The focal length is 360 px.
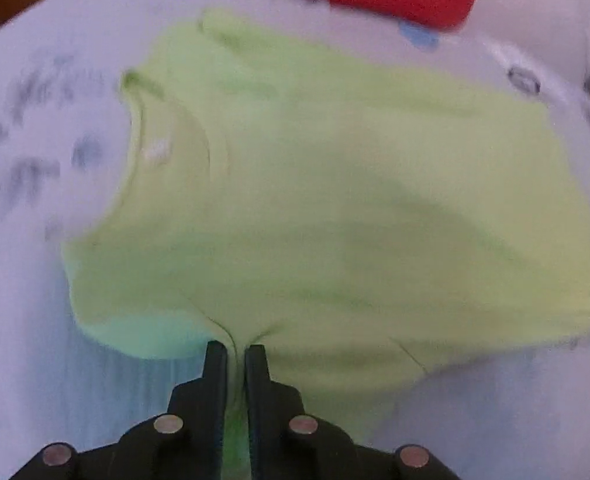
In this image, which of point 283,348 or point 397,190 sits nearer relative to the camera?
point 283,348

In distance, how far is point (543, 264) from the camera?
28.6cm

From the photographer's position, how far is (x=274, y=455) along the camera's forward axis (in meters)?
0.073

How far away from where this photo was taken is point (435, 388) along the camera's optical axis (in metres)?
0.212

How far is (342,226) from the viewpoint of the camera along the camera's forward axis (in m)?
0.247

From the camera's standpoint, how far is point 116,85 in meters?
0.290

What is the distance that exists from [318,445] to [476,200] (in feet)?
0.936

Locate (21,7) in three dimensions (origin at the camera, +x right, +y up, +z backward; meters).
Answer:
(-0.491, 0.470, -0.438)

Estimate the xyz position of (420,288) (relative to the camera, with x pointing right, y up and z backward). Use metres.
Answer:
(0.087, -0.032, -0.237)

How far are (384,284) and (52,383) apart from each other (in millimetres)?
215

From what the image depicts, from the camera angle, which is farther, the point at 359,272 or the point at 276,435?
the point at 359,272

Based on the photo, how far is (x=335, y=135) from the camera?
0.291 meters

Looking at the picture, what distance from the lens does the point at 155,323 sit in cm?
18.3

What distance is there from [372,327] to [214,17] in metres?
0.340

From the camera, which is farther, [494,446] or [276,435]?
[494,446]

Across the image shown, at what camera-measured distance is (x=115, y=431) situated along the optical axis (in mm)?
158

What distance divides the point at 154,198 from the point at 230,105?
0.363 feet

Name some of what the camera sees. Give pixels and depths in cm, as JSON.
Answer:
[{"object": "lime t-shirt", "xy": [325, 230], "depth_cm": 24.2}]
